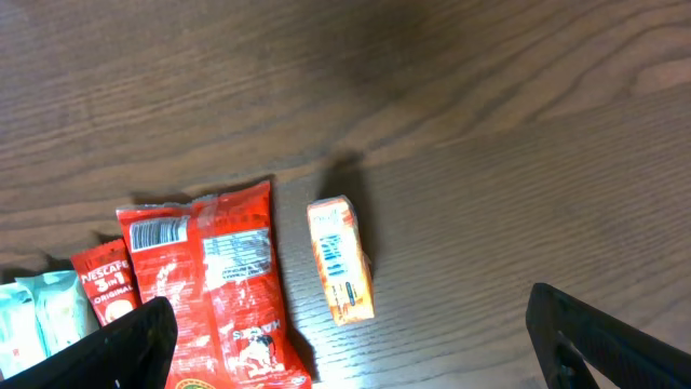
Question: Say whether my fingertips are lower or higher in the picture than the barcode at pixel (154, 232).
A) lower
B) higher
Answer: A) lower

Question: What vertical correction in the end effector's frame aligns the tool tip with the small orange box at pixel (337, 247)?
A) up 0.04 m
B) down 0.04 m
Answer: B) down 0.04 m

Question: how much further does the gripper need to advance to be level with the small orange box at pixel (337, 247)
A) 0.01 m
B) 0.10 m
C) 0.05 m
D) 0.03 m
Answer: B) 0.10 m

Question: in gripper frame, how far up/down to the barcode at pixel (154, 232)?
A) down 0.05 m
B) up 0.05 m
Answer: A) down 0.05 m

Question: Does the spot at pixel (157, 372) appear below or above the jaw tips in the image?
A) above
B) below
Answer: B) below

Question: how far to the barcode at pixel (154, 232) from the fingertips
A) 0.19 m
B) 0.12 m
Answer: A) 0.19 m

